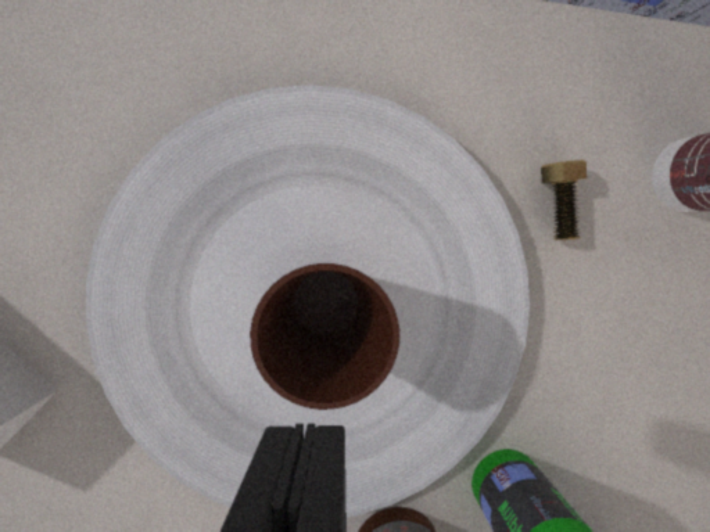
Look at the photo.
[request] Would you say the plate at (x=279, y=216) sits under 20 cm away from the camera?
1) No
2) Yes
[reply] 1
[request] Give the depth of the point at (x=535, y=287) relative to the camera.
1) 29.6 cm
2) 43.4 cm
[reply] 1
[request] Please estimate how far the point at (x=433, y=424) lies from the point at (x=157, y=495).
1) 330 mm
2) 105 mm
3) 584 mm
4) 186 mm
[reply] 4
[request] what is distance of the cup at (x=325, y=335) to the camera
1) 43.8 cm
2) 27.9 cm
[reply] 2
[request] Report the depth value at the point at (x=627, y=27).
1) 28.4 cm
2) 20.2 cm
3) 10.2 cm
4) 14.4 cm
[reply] 1
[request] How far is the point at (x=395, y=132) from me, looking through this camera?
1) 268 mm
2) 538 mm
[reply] 1
